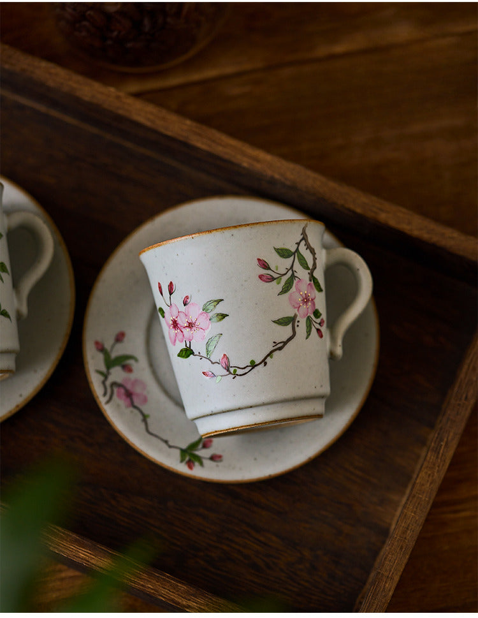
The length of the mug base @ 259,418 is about 5.9 cm.
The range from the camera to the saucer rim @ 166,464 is 42.1 cm.
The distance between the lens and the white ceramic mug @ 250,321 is 38.2 cm.
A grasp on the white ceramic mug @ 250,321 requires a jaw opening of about 8.6 cm.
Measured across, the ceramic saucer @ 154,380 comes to 14.4 cm.
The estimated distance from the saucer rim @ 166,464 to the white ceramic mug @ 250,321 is 9.1 cm.
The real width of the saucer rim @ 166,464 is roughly 14.6 cm.
